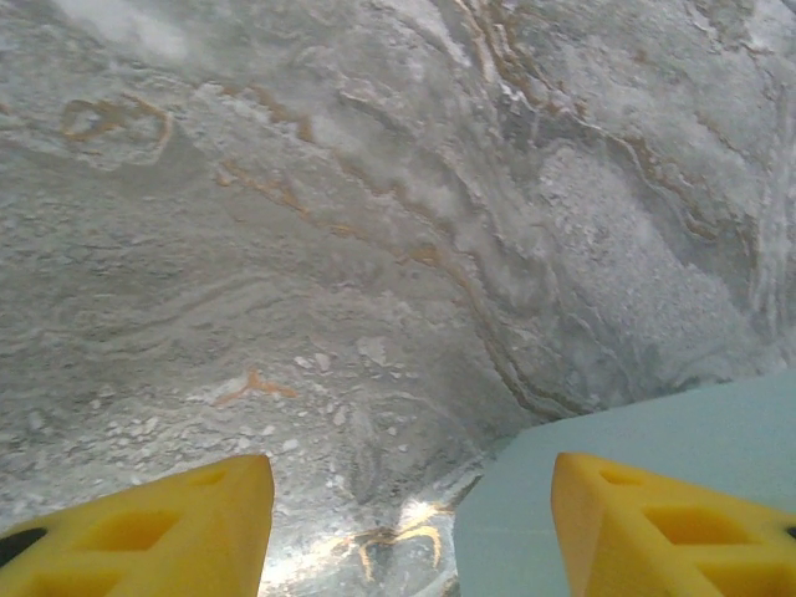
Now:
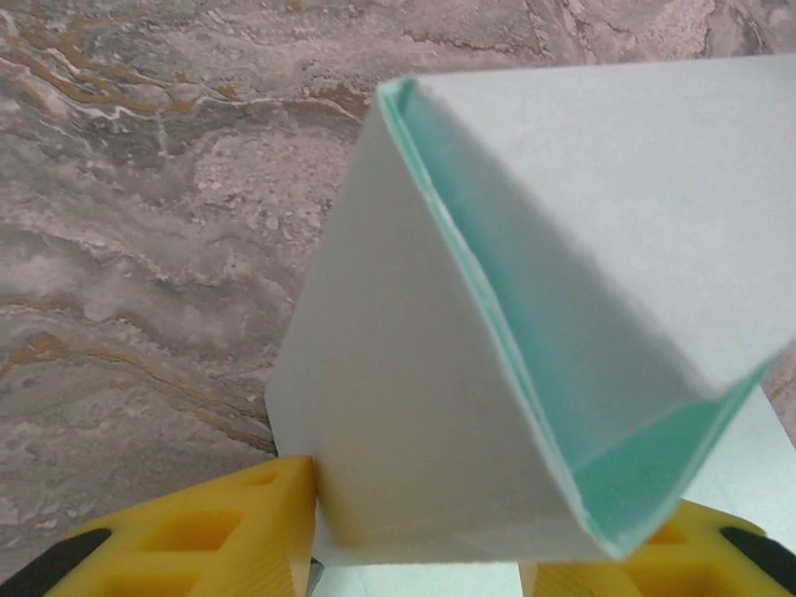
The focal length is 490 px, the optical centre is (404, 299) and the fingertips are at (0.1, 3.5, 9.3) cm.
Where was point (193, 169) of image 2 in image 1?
[541, 163]
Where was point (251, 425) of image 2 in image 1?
[508, 367]
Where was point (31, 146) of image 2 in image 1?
[466, 99]
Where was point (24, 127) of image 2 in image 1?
[467, 82]
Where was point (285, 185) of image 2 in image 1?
[584, 203]
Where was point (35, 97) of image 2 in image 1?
[479, 61]
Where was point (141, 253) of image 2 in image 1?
[495, 213]
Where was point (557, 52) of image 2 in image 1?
[776, 175]
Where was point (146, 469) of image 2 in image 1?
[450, 366]
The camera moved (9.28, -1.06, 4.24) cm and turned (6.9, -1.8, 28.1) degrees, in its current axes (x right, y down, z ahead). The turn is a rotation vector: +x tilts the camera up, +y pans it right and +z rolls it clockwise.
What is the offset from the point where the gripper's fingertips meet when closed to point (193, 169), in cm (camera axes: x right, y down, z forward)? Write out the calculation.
In image 1: (541, 163)
Lens distortion: small
Corrected for the turn = (541, 163) rotated by (-6.9, 1.8, -28.1) degrees = (488, 172)
Shift in x = 488 - 193 = 295 px
Pixels from centre = 488 - 404 = 84 px
Depth = (focal length * move right - pixels from centre * move ahead) / shift = (490 * 9.28 - 84 * 4.24) / 295 = (4547.2 - 356.16) / 295 = 4191.04 / 295 = 14.2 cm
Right of the camera = (x - centre x) * depth / focal length = (193 - 404) * 14.2 / 490 = -6.1 cm
Down from the camera = (y - centre y) * depth / focal length = (169 - 299) * 14.2 / 490 = -3.8 cm
From the fingertips = (right, down, depth) - fingertips = (-6.1, -3.8, 14.2) - (0.1, 3.5, 9.3) = (-6.2, -7.3, 4.9) cm
Between the fingers? no
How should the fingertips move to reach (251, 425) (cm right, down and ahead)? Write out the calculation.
In image 1: (508, 367)
Lens distortion: small
Corrected for the turn = (508, 367) rotated by (-6.9, 1.8, -28.1) degrees = (560, 364)
Shift in x = 560 - 251 = 309 px
Pixels from centre = 560 - 404 = 156 px
Depth = (focal length * move right - pixels from centre * move ahead) / shift = (490 * 9.28 - 156 * 4.24) / 309 = (4547.2 - 661.44) / 309 = 3885.76 / 309 = 12.6 cm
Right of the camera = (x - centre x) * depth / focal length = (251 - 404) * 12.6 / 490 = -3.9 cm
Down from the camera = (y - centre y) * depth / focal length = (425 - 299) * 12.6 / 490 = 3.2 cm
From the fingertips = (right, down, depth) - fingertips = (-3.9, 3.2, 12.6) - (0.1, 3.5, 9.3) = (-4.0, -0.3, 3.3) cm
Between the fingers? no
